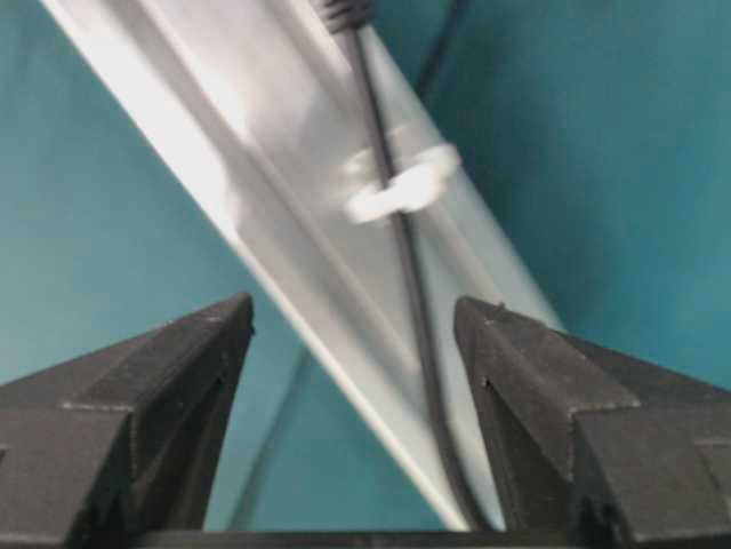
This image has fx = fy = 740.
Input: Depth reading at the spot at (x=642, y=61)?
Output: About 23.7 centimeters from the camera.
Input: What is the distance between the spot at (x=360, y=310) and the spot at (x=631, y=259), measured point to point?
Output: ~10.2 centimeters
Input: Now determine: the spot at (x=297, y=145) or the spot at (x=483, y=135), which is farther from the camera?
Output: The spot at (x=483, y=135) is further away.
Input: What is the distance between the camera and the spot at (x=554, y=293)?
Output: Roughly 25.1 centimeters from the viewpoint.
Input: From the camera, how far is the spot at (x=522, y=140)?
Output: Approximately 23.7 centimeters.
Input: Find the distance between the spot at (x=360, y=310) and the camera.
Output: The spot at (x=360, y=310) sits about 21.5 centimeters away.
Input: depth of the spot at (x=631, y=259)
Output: The camera is 25.4 centimeters from the spot at (x=631, y=259).
